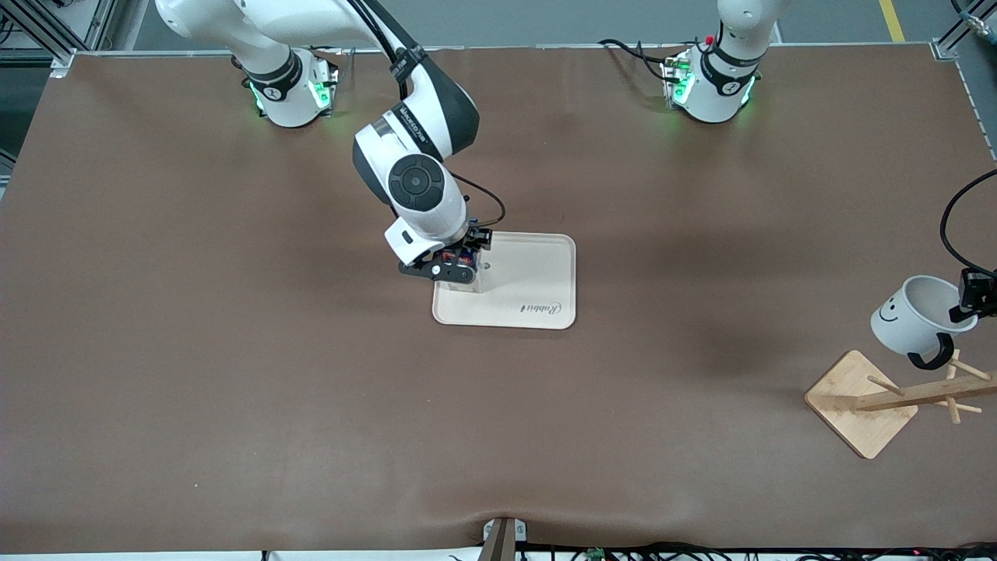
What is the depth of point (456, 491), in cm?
98.0
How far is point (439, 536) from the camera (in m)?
0.940
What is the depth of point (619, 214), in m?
1.183
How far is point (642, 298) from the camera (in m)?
1.106
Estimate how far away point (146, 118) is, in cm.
130.8
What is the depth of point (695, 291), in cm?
111.5
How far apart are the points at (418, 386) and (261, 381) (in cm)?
33.0
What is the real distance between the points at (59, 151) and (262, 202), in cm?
54.7
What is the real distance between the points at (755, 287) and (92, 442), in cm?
140.7
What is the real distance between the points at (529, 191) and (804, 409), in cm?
73.6
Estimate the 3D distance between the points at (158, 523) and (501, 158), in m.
1.031
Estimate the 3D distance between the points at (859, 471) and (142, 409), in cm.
142.3
